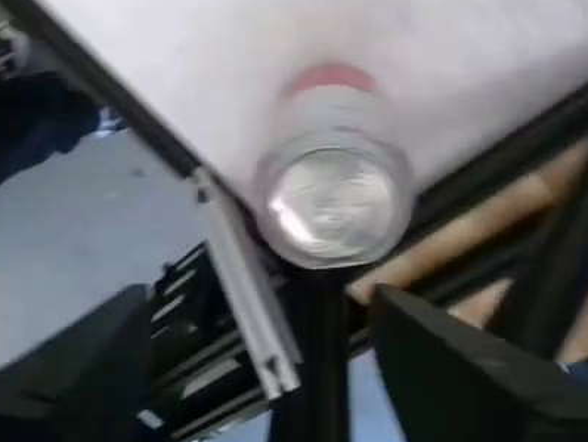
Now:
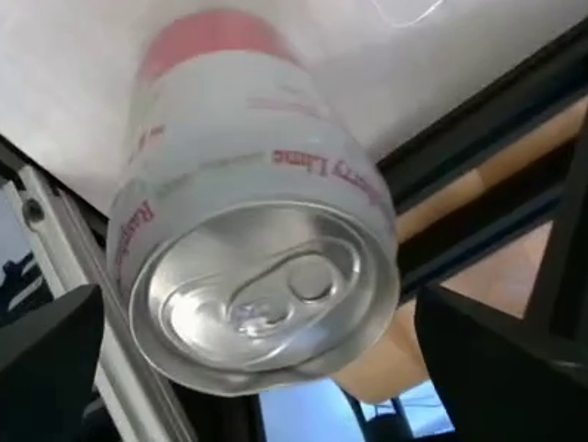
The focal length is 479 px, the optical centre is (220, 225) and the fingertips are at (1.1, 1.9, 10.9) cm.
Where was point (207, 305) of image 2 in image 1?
[302, 207]
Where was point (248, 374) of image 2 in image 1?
[323, 260]
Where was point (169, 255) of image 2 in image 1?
[284, 174]
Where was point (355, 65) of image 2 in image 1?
[430, 106]
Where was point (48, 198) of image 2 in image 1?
[212, 189]
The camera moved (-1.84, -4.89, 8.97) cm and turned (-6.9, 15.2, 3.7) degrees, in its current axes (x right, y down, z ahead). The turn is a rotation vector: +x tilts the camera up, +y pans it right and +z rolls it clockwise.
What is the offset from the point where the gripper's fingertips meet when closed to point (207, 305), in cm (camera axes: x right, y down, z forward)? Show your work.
Same point in image 1: (302, 207)
Lens distortion: small
Without the rotation = (302, 207) rotated by (6.9, -15.2, -3.7) degrees = (171, 148)
Parallax in y = 148 - 305 = -157 px
Pixels from centre = 148 - 225 = -77 px
Depth = (focal length * move down - pixels from centre * move ahead) / parallax = (479 * (-4.89) - (-77) * 8.97) / (-157) = (-2342.31 - (-690.69)) / (-157) = -1651.62 / (-157) = 10.5 cm
Right of the camera = (x - centre x) * depth / focal length = (207 - 220) * 10.5 / 479 = -0.3 cm
Down from the camera = (y - centre y) * depth / focal length = (305 - 225) * 10.5 / 479 = 1.8 cm
Offset = (right, down, depth) - fingertips = (-0.3, 1.8, 10.5) - (1.1, 1.9, 10.9) = (-1.4, -0.1, -0.4) cm
Between the fingers? yes
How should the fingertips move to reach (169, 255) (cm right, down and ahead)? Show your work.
Same point in image 1: (284, 174)
Lens distortion: small
Without the rotation = (284, 174) rotated by (6.9, -15.2, -3.7) degrees = (151, 114)
Parallax in y = 114 - 255 = -141 px
Pixels from centre = 114 - 225 = -111 px
Depth = (focal length * move down - pixels from centre * move ahead) / parallax = (479 * (-4.89) - (-111) * 8.97) / (-141) = (-2342.31 - (-995.67)) / (-141) = -1346.64 / (-141) = 9.6 cm
Right of the camera = (x - centre x) * depth / focal length = (169 - 220) * 9.6 / 479 = -1.0 cm
Down from the camera = (y - centre y) * depth / focal length = (255 - 225) * 9.6 / 479 = 0.6 cm
Offset = (right, down, depth) - fingertips = (-1.0, 0.6, 9.6) - (1.1, 1.9, 10.9) = (-2.1, -1.3, -1.3) cm
Between the fingers? maybe
